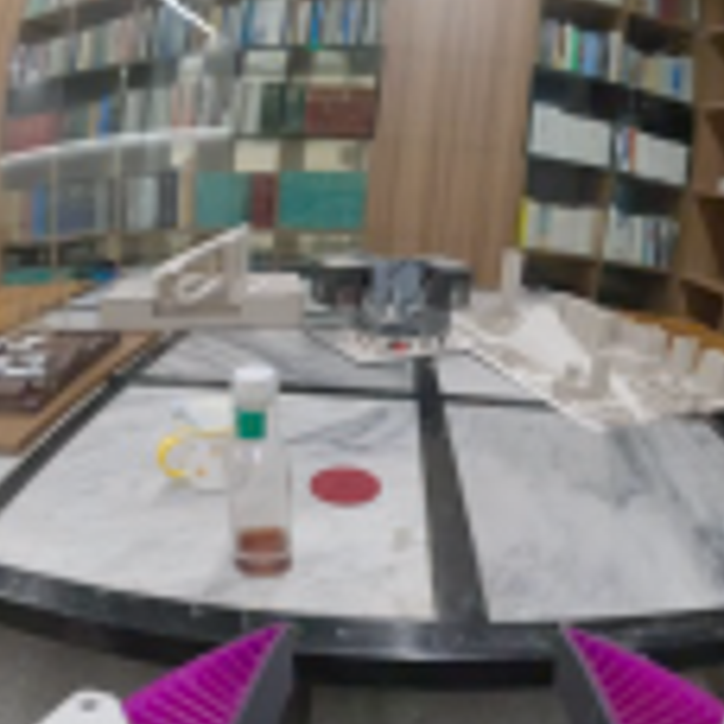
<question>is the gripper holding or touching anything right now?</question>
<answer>no, its fingers are open and there's nothing between them.</answer>
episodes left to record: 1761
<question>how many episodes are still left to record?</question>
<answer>1761 episodes</answer>
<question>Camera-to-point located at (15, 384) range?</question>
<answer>33 in</answer>
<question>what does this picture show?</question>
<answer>it shows a gripper's view of a marble-topped table with a bottle, a cup and a red disc on it, in front of shelves full of books.</answer>
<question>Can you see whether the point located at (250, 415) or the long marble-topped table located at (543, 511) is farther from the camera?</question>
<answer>The long marble-topped table</answer>
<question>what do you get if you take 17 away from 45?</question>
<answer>28</answer>
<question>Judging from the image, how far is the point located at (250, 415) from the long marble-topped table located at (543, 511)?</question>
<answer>15 in</answer>
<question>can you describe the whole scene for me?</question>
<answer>a marble-topped table with dark strips stands in a room lined with bookshelves. on it are a clear bottle with a bit of reddish-brown stuff at the bottom, a flat red disc and a cup with a yellow handle, with pale model-like structures further back. two purple gripper fingers poke in at the bottom.</answer>
